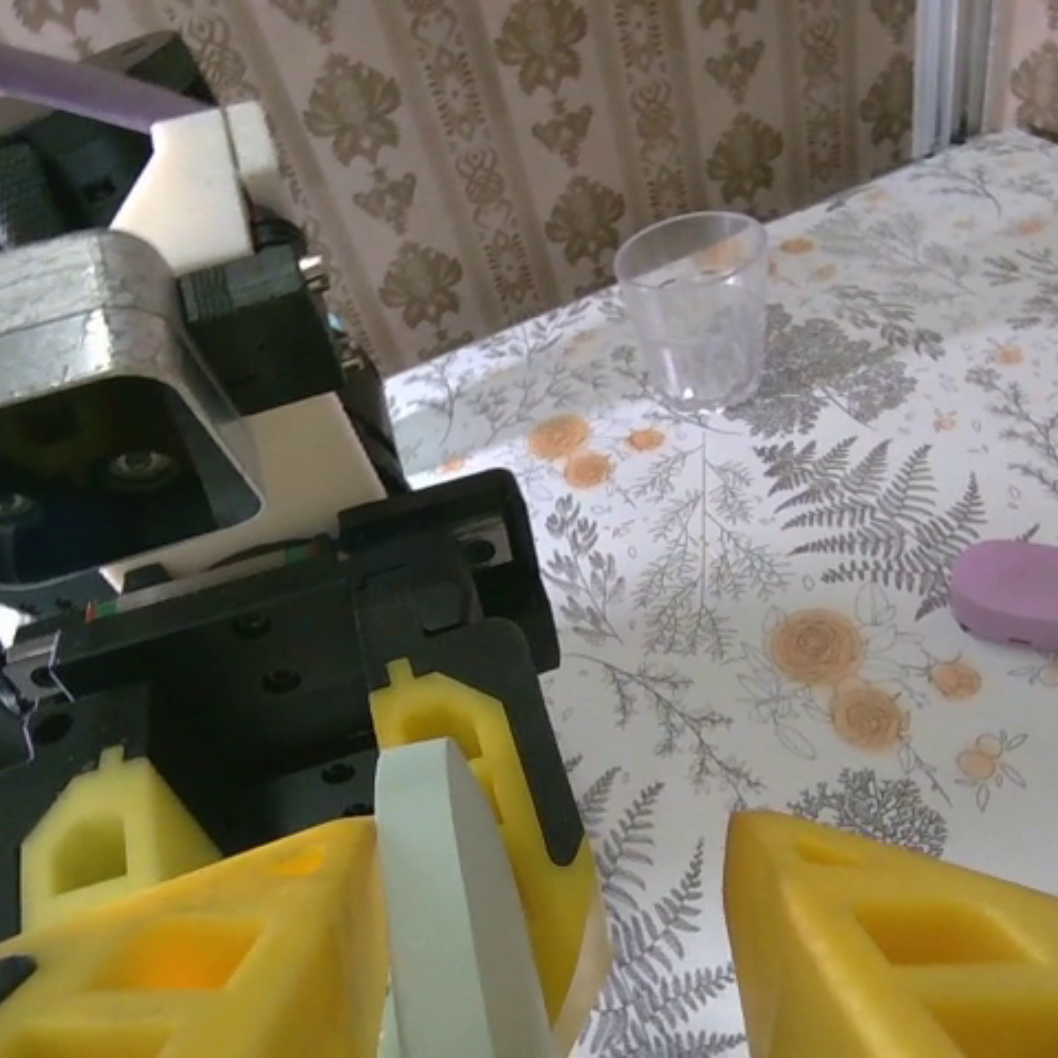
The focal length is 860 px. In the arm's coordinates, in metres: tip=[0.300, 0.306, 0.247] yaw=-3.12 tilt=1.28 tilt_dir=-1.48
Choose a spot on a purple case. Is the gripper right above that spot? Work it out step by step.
Purple case: pixel (1032, 596)
Spot straight below the gripper: (604, 943)
Offset right in the image ≈ 0.151 m
Offset up in the image ≈ 0.186 m
Image right, in the arm's axes = (cos(yaw), sin(yaw)) = (cos(-3.12), sin(-3.12)) = (-1.000, -0.022)
Image up, in the arm's axes = (-sin(yaw), cos(yaw)) = (0.022, -1.000)
Move = offset right × image right + offset up × image up = 0.151 × (-1.000, -0.022) + 0.186 × (0.022, -1.000) = (-0.147, -0.189) m
New position = tip + move = (0.300, 0.306) + (-0.147, -0.189) = (0.153, 0.117) m
Distance to move = √((-0.147)² + (-0.189)²) = 0.239 m
Lined up (within 0.02 m)? 0.239 ≥ 0.02, so no
